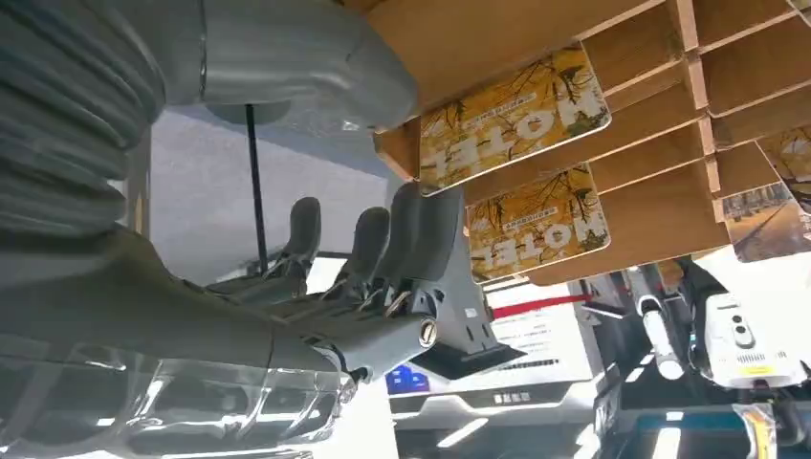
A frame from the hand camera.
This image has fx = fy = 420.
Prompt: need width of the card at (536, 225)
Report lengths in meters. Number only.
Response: 0.053

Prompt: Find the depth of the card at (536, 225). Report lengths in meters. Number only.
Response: 0.166

